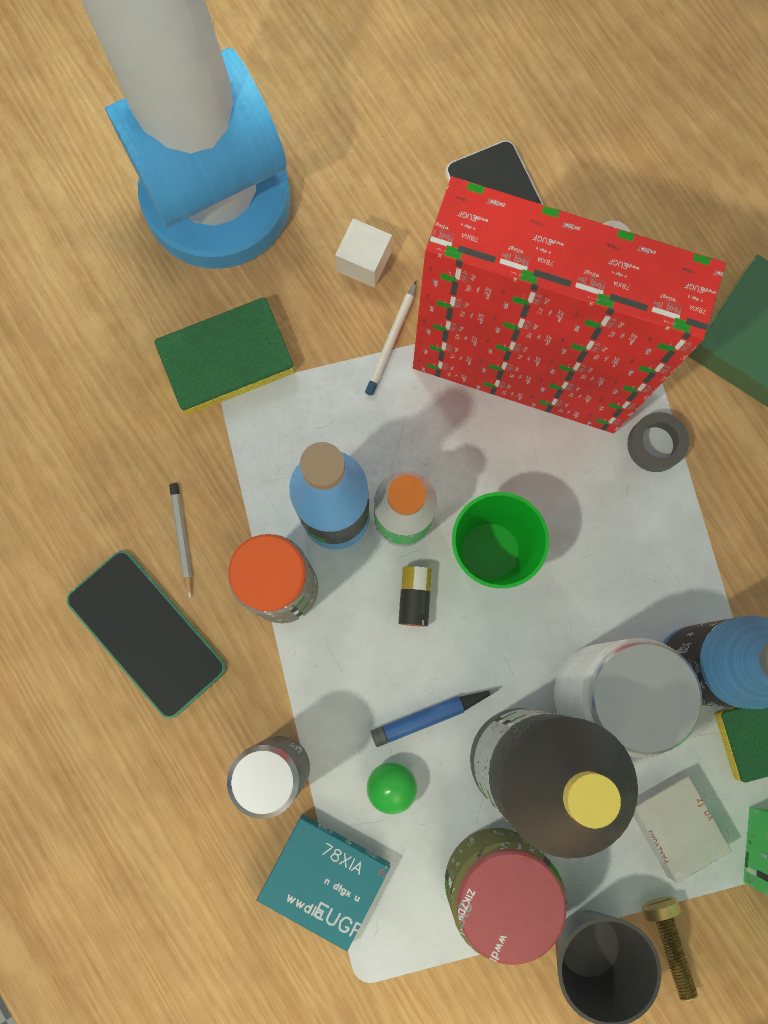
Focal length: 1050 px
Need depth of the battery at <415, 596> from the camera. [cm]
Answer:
90.0cm
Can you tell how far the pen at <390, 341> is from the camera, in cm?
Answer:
95.5cm
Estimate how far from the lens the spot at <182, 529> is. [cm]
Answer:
92.8cm
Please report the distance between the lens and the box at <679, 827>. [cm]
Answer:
86.6cm
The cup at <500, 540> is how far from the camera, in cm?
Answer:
93.0cm
